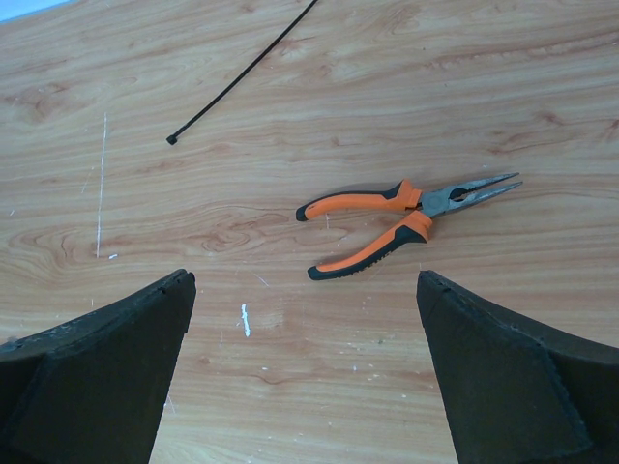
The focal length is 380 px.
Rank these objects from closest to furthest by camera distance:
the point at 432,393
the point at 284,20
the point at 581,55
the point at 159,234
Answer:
the point at 432,393
the point at 581,55
the point at 159,234
the point at 284,20

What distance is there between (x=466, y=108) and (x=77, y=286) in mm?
388

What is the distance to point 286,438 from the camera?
269 millimetres

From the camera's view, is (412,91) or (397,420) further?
(412,91)

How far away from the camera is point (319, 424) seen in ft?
0.870

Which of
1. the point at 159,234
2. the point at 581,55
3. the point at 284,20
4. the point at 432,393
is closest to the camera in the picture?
the point at 432,393

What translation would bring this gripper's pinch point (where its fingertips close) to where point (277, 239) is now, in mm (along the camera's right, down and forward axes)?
(-18, -12, 165)

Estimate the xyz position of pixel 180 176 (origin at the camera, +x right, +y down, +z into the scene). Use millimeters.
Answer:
(-122, -52, 363)

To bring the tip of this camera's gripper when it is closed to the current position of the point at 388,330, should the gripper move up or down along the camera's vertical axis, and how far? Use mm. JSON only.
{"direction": "down", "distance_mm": 52}

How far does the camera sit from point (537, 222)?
25.8 cm

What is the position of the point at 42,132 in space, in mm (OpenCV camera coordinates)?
(-316, -116, 444)

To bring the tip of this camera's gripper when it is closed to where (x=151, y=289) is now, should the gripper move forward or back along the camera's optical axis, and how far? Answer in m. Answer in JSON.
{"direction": "back", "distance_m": 0.032}

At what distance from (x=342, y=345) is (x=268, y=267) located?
86mm

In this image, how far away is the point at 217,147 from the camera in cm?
35.9

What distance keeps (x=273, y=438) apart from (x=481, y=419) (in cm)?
21.5

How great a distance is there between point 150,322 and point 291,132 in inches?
10.12

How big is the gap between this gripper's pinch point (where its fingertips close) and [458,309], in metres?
0.064

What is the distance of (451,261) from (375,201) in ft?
0.225

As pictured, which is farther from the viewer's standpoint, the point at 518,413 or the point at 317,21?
the point at 317,21

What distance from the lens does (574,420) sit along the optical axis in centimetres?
6.4

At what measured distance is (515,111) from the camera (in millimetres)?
283

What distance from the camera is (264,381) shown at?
0.936 ft

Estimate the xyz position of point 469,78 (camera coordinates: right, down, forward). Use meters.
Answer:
(0.131, -0.122, 0.301)

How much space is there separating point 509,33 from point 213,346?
0.350 m

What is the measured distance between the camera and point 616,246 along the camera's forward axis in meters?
0.240

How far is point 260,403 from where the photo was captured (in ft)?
0.924
